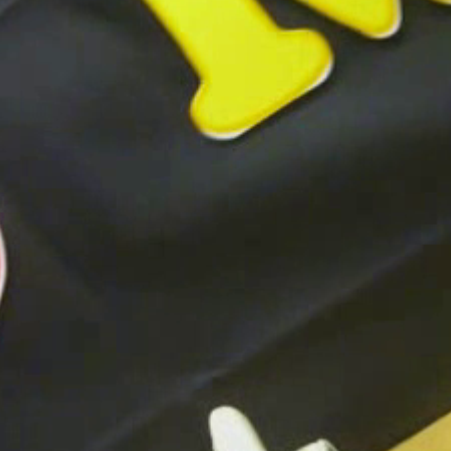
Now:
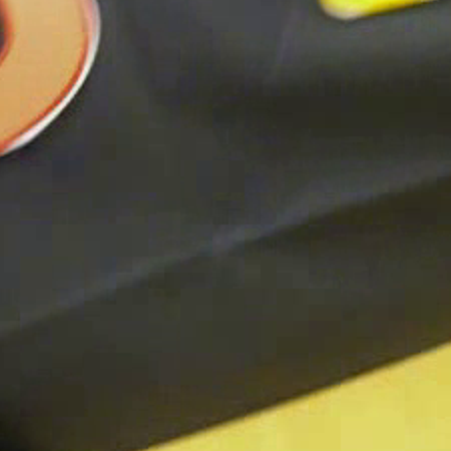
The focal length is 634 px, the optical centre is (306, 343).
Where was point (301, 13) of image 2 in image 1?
[184, 147]
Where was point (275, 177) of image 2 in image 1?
[216, 316]
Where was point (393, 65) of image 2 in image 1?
[297, 170]
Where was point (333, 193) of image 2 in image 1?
[278, 316]
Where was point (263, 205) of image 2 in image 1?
[214, 344]
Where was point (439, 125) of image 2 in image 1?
[364, 220]
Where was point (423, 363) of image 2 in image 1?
[421, 441]
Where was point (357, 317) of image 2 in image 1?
[342, 417]
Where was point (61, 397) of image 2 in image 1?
out of view
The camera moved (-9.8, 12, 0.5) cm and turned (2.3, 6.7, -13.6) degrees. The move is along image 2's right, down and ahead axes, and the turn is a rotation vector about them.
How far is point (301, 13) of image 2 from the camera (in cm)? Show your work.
Match in image 1: (184, 147)
Lens distortion: too large to triangulate
Estimated depth ≈ 42.3 cm
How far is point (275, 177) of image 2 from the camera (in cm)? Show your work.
Match in image 1: (216, 316)
Lens distortion: too large to triangulate
Estimated depth ≈ 47.9 cm
